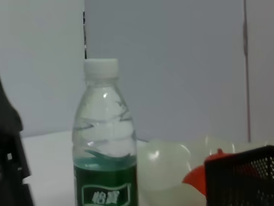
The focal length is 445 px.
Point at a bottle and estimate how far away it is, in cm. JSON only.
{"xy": [105, 165], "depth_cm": 38.8}
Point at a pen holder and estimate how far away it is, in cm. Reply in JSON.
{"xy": [258, 187], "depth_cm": 27.1}
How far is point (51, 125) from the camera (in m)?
0.948
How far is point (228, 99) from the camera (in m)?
0.676
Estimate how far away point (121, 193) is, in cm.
39.0
